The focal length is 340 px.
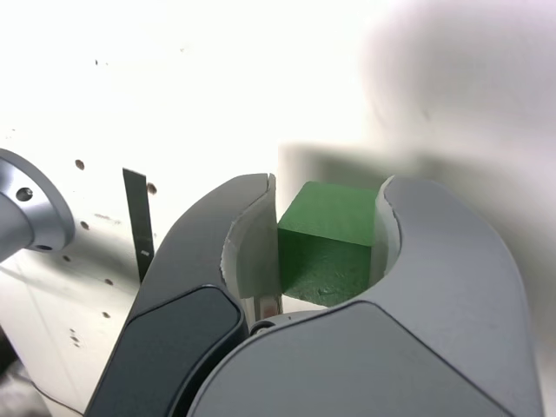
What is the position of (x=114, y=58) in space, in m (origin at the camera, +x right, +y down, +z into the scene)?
(-0.095, -0.089, 0.199)

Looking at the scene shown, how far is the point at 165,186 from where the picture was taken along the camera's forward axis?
24.1 cm

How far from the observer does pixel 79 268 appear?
0.34 m

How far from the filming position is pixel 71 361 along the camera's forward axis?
0.50m

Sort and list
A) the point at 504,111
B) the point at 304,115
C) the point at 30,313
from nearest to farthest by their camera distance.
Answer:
the point at 504,111, the point at 304,115, the point at 30,313

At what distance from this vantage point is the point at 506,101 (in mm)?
145

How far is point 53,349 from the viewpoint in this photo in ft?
1.64

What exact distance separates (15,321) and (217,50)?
53.3 centimetres

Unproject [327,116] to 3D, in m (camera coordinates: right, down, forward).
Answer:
(0.027, -0.047, 0.174)

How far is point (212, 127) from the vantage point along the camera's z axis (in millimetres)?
202

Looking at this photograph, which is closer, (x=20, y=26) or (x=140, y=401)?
(x=140, y=401)

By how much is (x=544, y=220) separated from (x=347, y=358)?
0.17 m

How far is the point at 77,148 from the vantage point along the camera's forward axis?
0.825ft

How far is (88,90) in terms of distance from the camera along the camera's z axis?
218mm

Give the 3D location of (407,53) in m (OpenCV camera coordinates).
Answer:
(0.058, -0.068, 0.147)

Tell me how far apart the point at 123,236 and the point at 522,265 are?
28.5 centimetres

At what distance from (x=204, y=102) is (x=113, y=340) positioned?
34.7cm

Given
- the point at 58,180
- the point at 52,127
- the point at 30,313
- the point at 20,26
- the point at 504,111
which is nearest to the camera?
the point at 504,111

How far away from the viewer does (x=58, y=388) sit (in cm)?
60.1

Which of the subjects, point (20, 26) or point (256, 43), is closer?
point (256, 43)

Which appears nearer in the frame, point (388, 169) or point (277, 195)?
point (388, 169)

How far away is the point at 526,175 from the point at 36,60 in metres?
0.29
